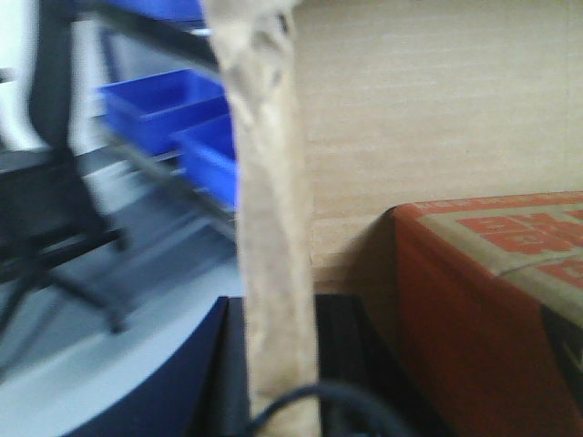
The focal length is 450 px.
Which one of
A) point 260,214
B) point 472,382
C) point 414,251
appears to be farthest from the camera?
point 414,251

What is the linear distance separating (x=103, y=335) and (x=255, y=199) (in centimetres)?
121.1

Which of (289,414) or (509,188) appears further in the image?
(509,188)

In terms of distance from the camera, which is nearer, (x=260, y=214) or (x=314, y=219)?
(x=260, y=214)

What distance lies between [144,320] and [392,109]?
1101 millimetres

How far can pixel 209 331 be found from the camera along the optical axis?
0.090m

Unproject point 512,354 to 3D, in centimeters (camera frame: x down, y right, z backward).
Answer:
(4.8, 7.0, -13.9)

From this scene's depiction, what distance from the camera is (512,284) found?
14.4 cm

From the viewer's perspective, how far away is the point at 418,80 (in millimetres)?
217

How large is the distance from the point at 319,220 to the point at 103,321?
3.635ft

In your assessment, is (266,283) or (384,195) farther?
(384,195)

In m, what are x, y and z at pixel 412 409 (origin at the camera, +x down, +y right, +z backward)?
(0.032, 0.020, -0.069)

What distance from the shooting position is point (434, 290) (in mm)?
178

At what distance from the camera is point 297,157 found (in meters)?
0.074

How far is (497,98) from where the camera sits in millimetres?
230

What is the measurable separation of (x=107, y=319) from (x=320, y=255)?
3.548 feet

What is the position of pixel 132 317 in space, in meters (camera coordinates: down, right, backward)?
(0.311, -0.392, -1.182)

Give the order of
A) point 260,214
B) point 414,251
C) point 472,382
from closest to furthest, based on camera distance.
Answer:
point 260,214 < point 472,382 < point 414,251

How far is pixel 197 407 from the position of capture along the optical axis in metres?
0.066

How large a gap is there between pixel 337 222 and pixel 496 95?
0.339 feet

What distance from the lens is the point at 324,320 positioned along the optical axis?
90mm

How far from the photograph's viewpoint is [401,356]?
229 millimetres

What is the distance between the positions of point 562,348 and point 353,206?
0.376 feet
